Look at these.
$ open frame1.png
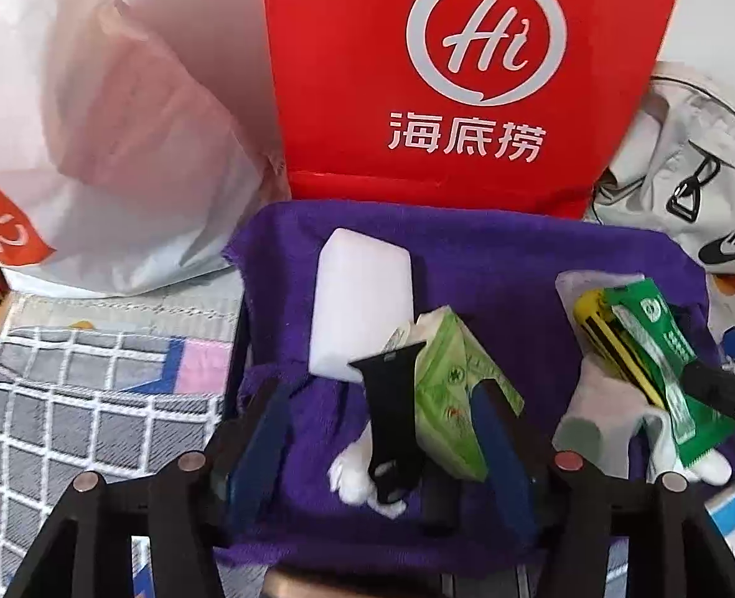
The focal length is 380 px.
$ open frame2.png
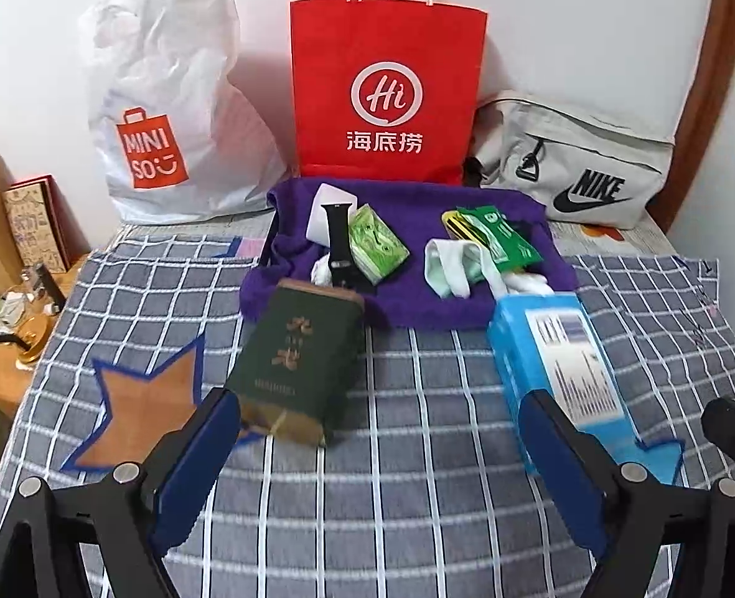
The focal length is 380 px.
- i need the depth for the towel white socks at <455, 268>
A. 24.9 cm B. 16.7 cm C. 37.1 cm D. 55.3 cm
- C
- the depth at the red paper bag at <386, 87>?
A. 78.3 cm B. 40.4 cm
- B
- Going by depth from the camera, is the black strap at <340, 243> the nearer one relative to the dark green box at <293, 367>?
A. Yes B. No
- B
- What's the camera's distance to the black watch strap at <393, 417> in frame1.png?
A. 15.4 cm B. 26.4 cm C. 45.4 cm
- A
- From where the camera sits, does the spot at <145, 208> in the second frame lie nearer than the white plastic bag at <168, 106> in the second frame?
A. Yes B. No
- B
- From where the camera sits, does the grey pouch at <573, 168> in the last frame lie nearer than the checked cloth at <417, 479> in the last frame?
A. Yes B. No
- B
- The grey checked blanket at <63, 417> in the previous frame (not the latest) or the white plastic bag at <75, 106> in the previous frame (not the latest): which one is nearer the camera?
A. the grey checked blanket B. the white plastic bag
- B
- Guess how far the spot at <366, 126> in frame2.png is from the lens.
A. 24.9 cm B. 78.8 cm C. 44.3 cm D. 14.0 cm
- C
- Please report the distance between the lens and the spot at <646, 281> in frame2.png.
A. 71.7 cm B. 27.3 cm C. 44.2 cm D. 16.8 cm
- C
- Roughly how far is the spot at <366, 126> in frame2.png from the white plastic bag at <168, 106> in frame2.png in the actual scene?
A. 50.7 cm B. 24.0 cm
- B
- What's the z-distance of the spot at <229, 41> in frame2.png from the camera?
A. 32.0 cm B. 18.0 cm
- A
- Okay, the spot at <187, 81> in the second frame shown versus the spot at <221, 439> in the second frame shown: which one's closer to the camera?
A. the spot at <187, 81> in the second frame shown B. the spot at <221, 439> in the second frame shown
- B
